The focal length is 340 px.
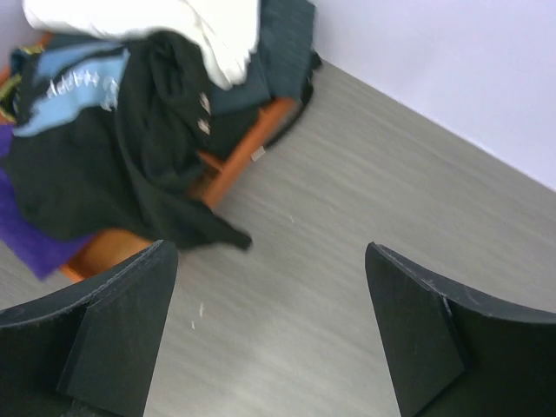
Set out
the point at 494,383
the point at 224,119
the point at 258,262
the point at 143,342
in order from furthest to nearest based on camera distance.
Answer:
the point at 258,262
the point at 224,119
the point at 143,342
the point at 494,383

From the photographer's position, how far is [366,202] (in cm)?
42.4

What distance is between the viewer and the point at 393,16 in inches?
14.68

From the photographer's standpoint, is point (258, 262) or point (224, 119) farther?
point (258, 262)

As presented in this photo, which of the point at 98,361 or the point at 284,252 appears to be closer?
the point at 98,361

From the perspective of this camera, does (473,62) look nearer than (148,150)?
No

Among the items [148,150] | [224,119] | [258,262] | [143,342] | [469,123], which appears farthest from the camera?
[469,123]

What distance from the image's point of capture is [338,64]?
1.544 ft

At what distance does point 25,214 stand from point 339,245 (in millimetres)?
311

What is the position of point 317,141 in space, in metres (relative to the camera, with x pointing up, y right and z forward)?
(0.089, 0.050, 0.439)

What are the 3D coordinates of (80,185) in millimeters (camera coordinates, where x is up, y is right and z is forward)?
(21, -167, 284)

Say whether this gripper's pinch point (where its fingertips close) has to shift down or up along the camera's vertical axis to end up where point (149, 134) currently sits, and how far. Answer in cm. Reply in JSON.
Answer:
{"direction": "up", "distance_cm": 8.1}

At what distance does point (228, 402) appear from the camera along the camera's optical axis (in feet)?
1.14

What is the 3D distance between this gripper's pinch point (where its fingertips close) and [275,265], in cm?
24.5

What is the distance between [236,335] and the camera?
36.5 cm

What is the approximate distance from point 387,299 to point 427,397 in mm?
36

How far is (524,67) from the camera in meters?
0.35

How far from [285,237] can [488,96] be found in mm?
291

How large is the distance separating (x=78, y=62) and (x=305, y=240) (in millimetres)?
288

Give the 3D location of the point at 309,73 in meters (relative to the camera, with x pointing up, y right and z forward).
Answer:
(0.156, 0.035, 0.386)

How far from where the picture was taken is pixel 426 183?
17.42 inches

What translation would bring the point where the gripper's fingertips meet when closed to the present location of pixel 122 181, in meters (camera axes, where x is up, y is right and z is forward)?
(0.044, -0.135, 0.152)

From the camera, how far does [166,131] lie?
28.7 centimetres

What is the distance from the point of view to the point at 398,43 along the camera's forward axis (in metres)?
0.40

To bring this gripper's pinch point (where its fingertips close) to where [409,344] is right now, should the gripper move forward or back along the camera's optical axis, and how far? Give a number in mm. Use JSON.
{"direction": "back", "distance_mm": 47}

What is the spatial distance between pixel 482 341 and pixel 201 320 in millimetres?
336

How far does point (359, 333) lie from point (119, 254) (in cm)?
27.9
